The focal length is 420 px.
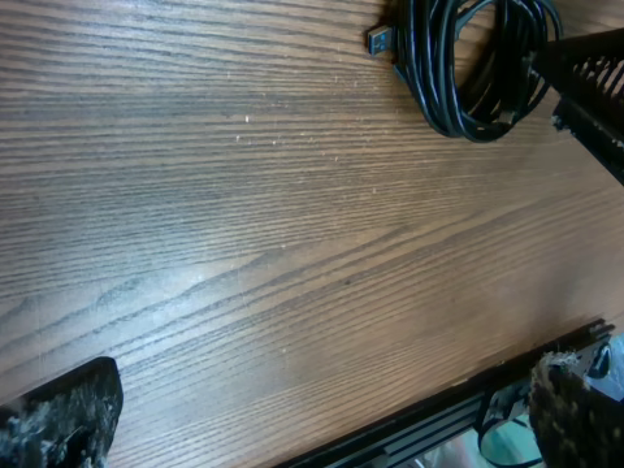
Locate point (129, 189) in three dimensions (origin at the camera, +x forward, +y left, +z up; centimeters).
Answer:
(20.3, 8.6, 2.1)

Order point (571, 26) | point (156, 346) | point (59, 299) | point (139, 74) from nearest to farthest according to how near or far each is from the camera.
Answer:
1. point (139, 74)
2. point (59, 299)
3. point (156, 346)
4. point (571, 26)

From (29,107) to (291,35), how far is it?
118 millimetres

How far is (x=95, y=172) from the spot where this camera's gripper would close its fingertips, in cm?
15.3

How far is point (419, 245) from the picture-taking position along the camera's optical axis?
0.316 meters

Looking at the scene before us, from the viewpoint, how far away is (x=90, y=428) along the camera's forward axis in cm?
8.5

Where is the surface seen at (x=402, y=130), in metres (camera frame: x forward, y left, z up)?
(0.262, -0.057, 0.065)

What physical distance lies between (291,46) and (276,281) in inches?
5.37

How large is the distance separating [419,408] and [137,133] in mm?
360

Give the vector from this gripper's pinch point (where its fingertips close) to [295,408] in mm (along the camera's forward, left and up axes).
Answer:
(236, 16, -103)

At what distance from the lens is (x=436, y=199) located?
0.996 feet

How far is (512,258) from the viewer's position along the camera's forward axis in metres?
0.386

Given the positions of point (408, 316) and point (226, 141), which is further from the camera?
point (408, 316)

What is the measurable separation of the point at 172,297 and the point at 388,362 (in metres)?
0.205

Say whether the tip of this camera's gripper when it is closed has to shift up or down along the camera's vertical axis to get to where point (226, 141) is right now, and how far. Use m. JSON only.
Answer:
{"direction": "up", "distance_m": 0.081}

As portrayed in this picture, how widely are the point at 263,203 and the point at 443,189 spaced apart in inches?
5.48

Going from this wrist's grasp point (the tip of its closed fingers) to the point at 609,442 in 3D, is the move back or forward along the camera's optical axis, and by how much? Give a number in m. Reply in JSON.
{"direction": "back", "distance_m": 0.028}

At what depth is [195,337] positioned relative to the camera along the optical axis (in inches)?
10.13

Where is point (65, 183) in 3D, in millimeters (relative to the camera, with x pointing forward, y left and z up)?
(189, 108, 22)

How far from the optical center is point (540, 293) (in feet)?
1.443

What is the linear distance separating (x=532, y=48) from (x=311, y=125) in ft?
0.495

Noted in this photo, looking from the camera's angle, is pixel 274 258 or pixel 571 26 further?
pixel 571 26

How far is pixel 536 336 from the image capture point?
18.95 inches

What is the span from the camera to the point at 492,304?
40.4cm

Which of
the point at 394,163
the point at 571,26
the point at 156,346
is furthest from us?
the point at 571,26

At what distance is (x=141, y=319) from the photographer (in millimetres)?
235
